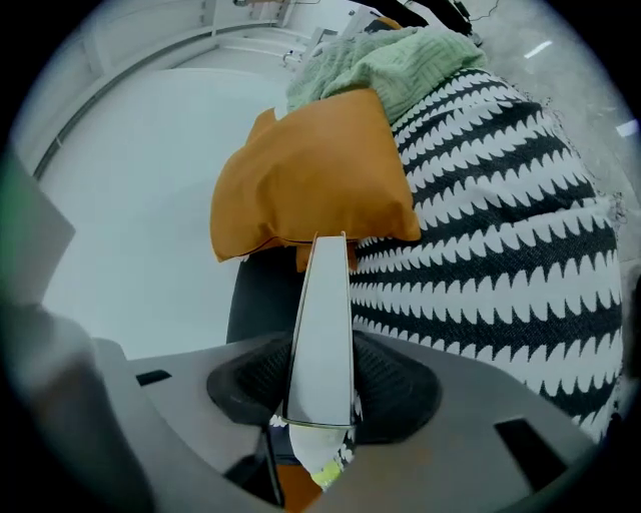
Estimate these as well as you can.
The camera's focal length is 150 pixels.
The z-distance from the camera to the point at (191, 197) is 443 mm.
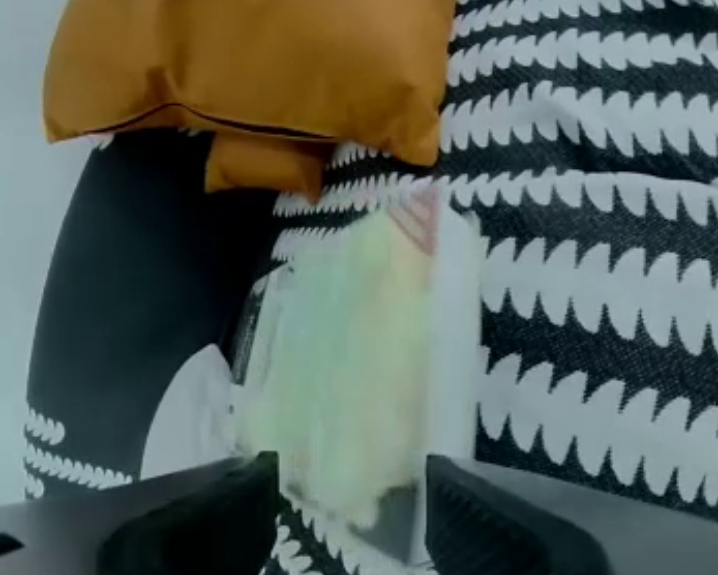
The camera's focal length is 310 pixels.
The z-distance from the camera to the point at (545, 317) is 150 mm.
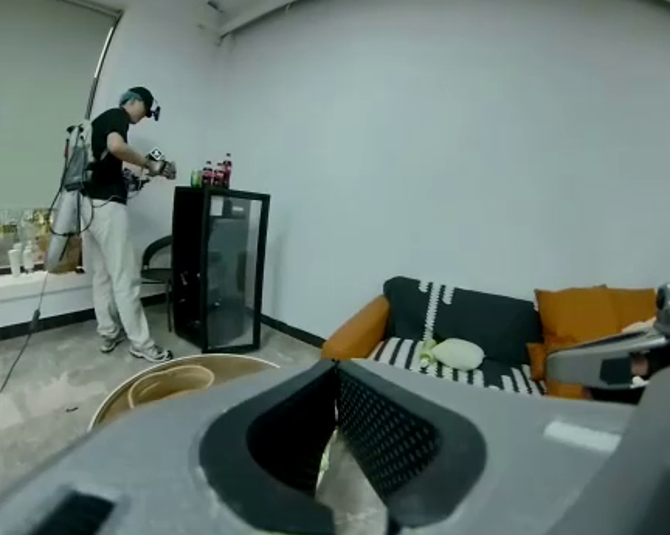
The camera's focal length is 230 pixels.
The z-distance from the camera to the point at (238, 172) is 1767 mm.
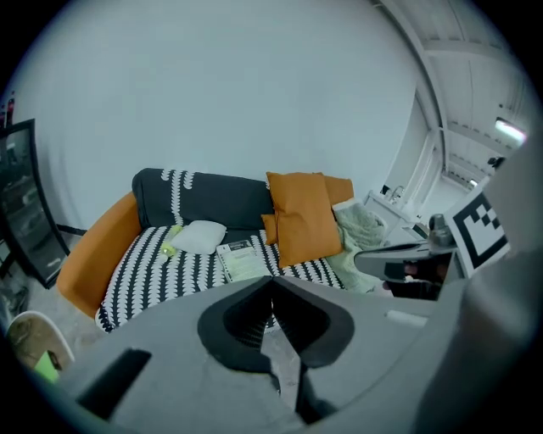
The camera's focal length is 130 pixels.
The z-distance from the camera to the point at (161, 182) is 539 mm.
